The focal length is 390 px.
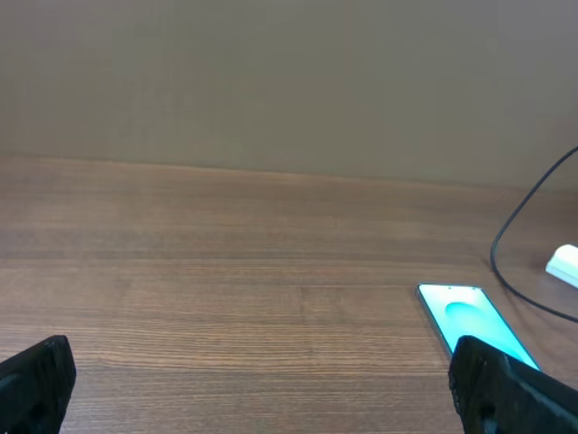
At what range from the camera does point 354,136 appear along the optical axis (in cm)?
62.5

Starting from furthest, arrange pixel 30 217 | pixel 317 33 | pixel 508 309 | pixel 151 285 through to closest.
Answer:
pixel 317 33 > pixel 30 217 > pixel 508 309 > pixel 151 285

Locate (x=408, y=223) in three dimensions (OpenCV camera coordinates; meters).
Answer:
(0.162, 0.009, 0.542)

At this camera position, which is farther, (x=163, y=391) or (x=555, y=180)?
(x=555, y=180)

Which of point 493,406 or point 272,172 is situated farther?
point 272,172

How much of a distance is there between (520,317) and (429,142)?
13.01 inches

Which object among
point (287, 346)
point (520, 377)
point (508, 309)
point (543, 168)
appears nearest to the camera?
point (520, 377)

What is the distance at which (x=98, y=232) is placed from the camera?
1.411ft

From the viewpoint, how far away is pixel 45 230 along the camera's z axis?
0.417m

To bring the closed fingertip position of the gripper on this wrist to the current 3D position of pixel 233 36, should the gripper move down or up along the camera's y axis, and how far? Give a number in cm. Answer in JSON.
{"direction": "up", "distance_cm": 28.1}

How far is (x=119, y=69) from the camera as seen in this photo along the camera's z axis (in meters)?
0.537

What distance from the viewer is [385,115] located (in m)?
0.611

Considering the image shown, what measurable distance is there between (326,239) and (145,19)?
1.235 ft

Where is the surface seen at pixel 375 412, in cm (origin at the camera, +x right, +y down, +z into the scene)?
(6.1, 14.0, 28.1)

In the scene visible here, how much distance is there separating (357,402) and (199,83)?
462mm

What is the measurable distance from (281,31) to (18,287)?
1.447ft

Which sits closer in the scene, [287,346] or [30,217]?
[287,346]

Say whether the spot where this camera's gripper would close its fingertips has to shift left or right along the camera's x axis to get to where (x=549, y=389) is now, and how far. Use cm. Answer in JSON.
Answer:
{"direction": "right", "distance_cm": 5.1}

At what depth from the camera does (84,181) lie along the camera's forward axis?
0.530 meters

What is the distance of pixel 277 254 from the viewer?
17.15 inches

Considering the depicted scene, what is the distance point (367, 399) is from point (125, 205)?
0.364 metres

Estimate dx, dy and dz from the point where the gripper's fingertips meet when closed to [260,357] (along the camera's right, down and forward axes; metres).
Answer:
(-0.016, 0.078, 0.215)

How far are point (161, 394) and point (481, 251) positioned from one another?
412 millimetres

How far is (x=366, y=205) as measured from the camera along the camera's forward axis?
22.59 inches

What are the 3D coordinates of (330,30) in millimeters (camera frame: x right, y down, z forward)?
(57, -256, 541)

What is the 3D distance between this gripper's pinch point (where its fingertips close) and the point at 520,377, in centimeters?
5.4

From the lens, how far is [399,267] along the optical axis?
1.461 ft
